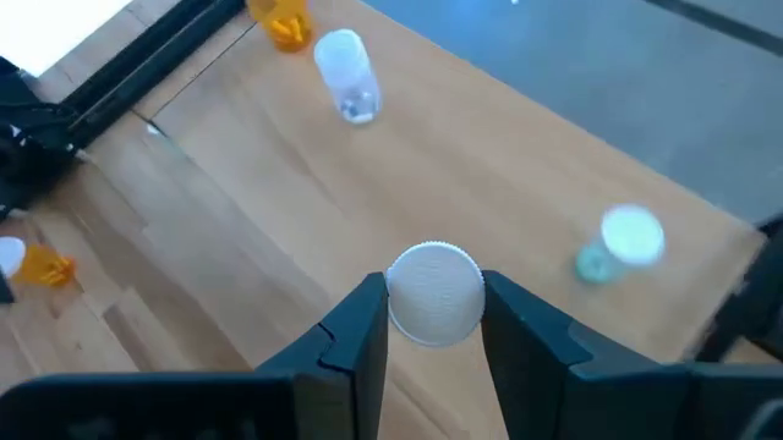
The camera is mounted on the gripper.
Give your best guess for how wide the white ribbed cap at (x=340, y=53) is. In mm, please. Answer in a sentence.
The breadth of the white ribbed cap at (x=340, y=53) is about 32 mm.

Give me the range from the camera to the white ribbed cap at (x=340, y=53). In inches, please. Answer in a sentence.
The distance between the lens and the white ribbed cap at (x=340, y=53) is 9.6 in.

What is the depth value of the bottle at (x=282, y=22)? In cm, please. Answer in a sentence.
The z-distance from the camera to the bottle at (x=282, y=22) is 30.3 cm.

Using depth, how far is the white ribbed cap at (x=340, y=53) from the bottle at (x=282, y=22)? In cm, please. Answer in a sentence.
The distance of the white ribbed cap at (x=340, y=53) from the bottle at (x=282, y=22) is about 9.5 cm.

